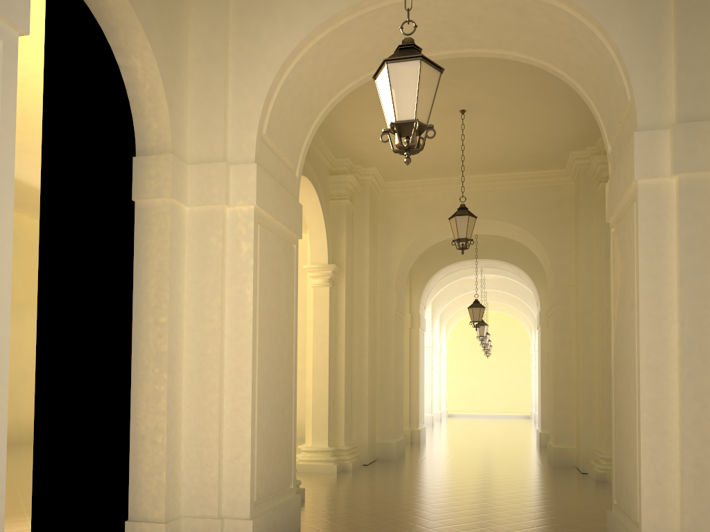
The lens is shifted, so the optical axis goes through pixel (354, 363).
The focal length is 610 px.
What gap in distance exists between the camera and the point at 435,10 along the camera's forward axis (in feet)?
20.5

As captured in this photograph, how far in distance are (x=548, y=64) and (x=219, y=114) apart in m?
3.69

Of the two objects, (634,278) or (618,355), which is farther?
(618,355)

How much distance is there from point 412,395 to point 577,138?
9.13 metres

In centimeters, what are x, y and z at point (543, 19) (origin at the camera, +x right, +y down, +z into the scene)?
(188, -341, 603)

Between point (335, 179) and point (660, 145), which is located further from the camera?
point (335, 179)

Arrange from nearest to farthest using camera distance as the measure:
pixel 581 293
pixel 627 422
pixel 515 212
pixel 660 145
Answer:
pixel 660 145
pixel 627 422
pixel 581 293
pixel 515 212

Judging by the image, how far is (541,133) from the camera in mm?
11576

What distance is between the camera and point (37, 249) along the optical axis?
60.3 ft

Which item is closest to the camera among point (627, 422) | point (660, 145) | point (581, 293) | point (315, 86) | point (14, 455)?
point (660, 145)

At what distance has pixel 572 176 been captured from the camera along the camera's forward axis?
43.5ft

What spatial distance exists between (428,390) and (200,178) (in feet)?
73.1

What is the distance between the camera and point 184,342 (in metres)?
6.17

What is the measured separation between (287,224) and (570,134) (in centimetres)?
729

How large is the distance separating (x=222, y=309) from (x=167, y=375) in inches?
33.2

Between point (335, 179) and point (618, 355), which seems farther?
point (335, 179)

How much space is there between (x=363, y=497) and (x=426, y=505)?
3.56ft

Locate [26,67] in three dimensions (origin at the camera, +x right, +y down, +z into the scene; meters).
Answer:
(-5.15, -4.62, 9.50)

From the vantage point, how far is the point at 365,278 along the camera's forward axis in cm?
1359

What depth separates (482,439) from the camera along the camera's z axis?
2017 centimetres

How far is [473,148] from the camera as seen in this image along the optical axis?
40.5 feet

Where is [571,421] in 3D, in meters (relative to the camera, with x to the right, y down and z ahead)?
(4.78, 1.30, 13.40)

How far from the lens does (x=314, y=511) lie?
8443 mm
